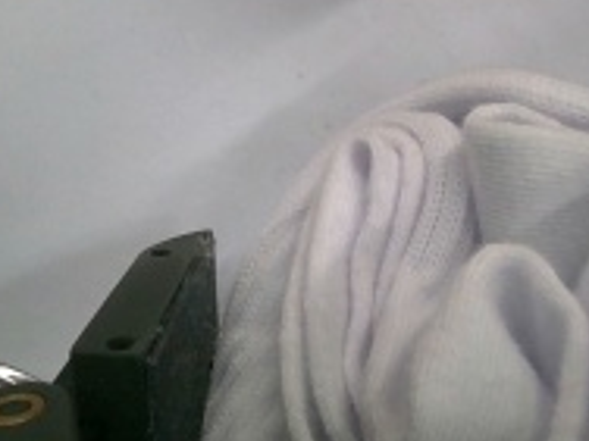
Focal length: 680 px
nearer to lens (point (142, 7) / the bunched white sock located at (458, 373)): bunched white sock located at (458, 373)
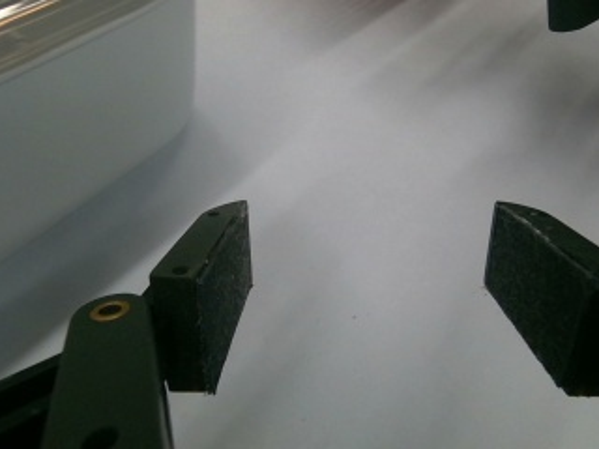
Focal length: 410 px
nearer to lens (the grey box wall located at (45, 141) / point (279, 47)): grey box wall located at (45, 141)
